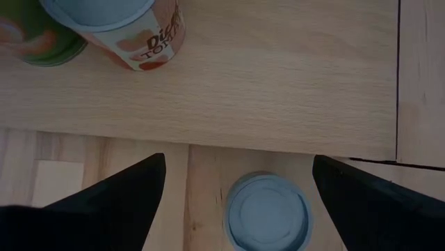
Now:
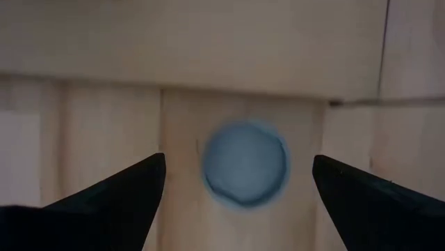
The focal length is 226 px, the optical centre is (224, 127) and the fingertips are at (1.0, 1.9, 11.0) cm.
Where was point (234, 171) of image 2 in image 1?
[257, 223]
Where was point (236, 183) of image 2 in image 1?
[259, 236]
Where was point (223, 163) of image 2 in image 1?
[247, 215]
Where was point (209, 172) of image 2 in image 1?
[232, 223]
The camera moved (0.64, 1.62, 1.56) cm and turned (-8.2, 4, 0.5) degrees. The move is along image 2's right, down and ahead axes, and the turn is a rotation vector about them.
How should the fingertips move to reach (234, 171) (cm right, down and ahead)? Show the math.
Same point in image 1: (257, 223)
Lens distortion: small, but the parallax is too slight for a reliable depth
Estimated depth ≈ 16.9 cm
Right of the camera = (x - centre x) · depth / focal length = (234 - 224) · 16.9 / 226 = 0.7 cm
Down from the camera = (y - centre y) · depth / focal length = (171 - 127) · 16.9 / 226 = 3.3 cm
Offset = (right, down, depth) - fingertips = (0.7, 3.3, 16.9) - (1.0, 1.9, 11.0) = (-0.3, 1.4, 5.9) cm
Would the fingertips close on that exact spot? no
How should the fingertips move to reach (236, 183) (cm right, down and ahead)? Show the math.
Same point in image 1: (259, 236)
Lens distortion: small
Without the rotation = (259, 236) rotated by (8.2, -4, -0.5) degrees = (242, 198)
Parallax in y = 198 - 183 = 15 px
Pixels from centre = 198 - 127 = 71 px
Depth = (focal length · move down - pixels from centre · move ahead) / parallax = (226 · 1.62 - 71 · 1.56) / 15 = (366.12 - 110.76) / 15 = 255.36 / 15 = 17.0 cm
Right of the camera = (x - centre x) · depth / focal length = (236 - 224) · 17.0 / 226 = 0.9 cm
Down from the camera = (y - centre y) · depth / focal length = (183 - 127) · 17.0 / 226 = 4.2 cm
Offset = (right, down, depth) - fingertips = (0.9, 4.2, 17.0) - (1.0, 1.9, 11.0) = (-0.1, 2.3, 6.0) cm
Would the fingertips close on that exact spot? no
